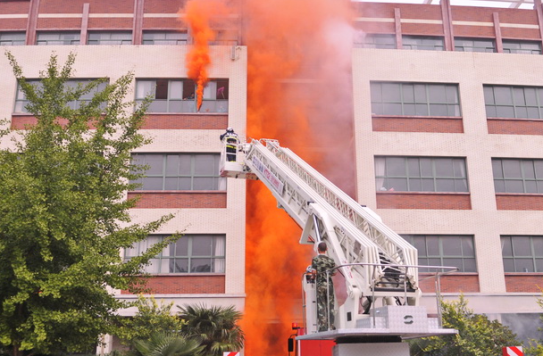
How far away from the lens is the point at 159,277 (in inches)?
918

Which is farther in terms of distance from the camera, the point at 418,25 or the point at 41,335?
the point at 418,25

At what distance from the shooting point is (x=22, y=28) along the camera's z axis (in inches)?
1099

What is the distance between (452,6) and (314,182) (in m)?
20.4

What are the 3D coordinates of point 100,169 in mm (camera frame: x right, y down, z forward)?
(-4043, -210, 13265)

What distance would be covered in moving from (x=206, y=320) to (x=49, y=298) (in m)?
6.50

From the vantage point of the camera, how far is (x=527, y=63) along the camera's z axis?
26.3 metres

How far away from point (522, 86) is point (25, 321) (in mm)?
23820

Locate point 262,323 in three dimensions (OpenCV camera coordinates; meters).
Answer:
(-0.38, 6.08, 22.88)

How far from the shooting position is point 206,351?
16.4 metres

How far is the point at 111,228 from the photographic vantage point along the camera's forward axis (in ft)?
42.3

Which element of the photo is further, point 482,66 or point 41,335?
point 482,66

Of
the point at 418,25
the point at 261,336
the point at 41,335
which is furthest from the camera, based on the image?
the point at 418,25

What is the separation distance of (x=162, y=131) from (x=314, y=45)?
325 inches

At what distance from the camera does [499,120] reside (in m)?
25.4

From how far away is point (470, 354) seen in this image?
1544 centimetres

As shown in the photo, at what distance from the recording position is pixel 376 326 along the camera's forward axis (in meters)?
7.83

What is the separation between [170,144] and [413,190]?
11.1 m

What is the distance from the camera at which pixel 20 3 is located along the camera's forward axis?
28.4 meters

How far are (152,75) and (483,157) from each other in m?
15.8

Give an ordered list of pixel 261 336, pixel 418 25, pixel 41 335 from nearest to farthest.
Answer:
pixel 41 335
pixel 261 336
pixel 418 25

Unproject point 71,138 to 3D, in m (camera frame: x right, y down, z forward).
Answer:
(-4.52, -0.89, 12.70)

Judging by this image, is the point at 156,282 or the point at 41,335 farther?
the point at 156,282
